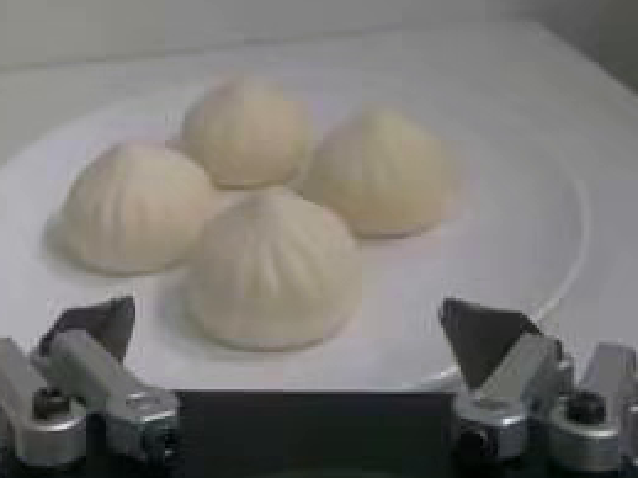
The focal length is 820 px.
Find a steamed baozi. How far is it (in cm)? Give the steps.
Position in the image: (141, 198)
Edge pixels: (99, 267), (173, 150)
Size in the image = √((173 - 99)² + (267 - 150)²) = 138 px
Actual size ≈ 6.7 cm
Distance from the camera = focal length × actual size / size in the image = 820 × 6.7 / 138 = 39.8 cm
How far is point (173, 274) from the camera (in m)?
0.391
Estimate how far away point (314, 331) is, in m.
0.332
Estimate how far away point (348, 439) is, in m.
0.151
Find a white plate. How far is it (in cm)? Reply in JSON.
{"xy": [498, 257], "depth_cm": 38.5}
